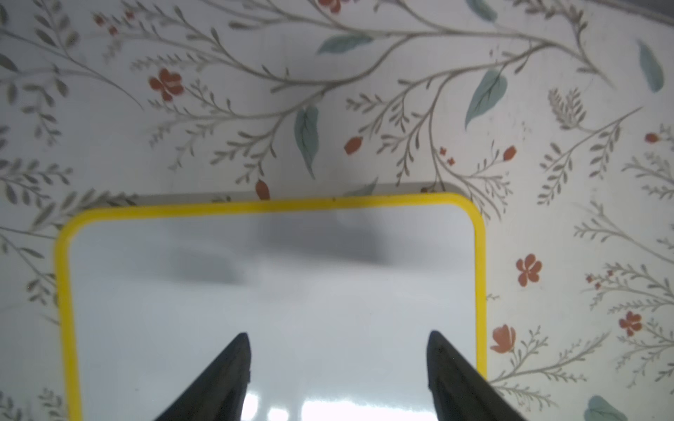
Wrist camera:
1. For this image, determine the depth of pixel (395, 279).
about 129 millimeters
2. Pixel (184, 386) and pixel (410, 188): distance?
about 153 millimeters
3. Compute the depth of pixel (410, 188) in camera coordinates.
about 127 millimeters
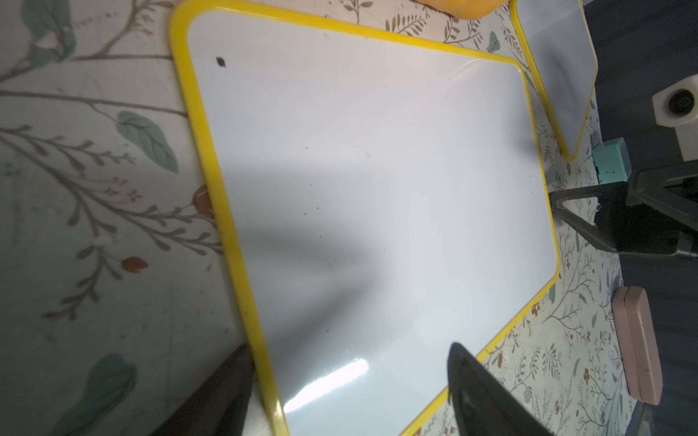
4. For this image, determine the depth of pixel (99, 133).
about 79 millimeters
5. Pixel (201, 104) and pixel (300, 155): distance?
about 43 millimeters
6. Compute the depth of pixel (201, 104) in camera coordinates.
about 95 millimeters
